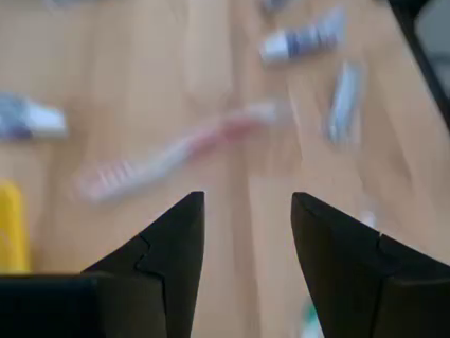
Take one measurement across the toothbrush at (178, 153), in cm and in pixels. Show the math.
True size ≈ 16.8 cm
Opposite edges: (81, 193), (280, 111)
Size in the image = √((280 - 81)² + (193 - 111)²) = 215 px
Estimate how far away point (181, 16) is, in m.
0.337
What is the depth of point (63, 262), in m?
0.203
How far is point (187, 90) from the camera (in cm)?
28.8
